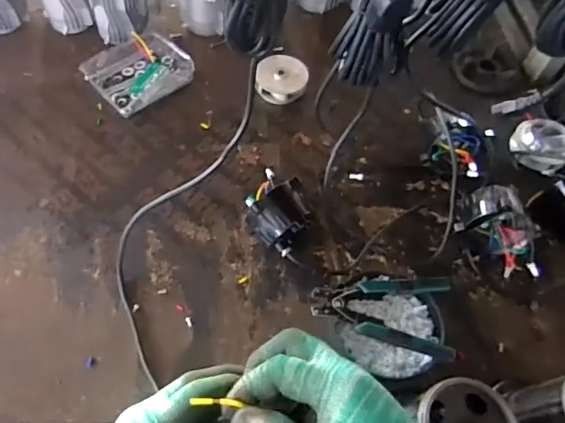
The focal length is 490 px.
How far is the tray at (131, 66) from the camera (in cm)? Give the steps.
Edge pixels: (100, 95), (182, 49)
Physical size: about 17.7 cm
Apparent size = sqrt((182 - 100)^2 + (95 - 49)^2) = 94 px
Depth = focal length * physical size / apparent size = 490 * 17.7 / 94 = 92.3 cm
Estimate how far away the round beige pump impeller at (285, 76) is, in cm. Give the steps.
Edge pixels: (255, 78), (308, 78)
Physical size: about 10.0 cm
Apparent size = 308 - 255 = 53 px
Depth = focal length * physical size / apparent size = 490 * 10.0 / 53 = 92.5 cm
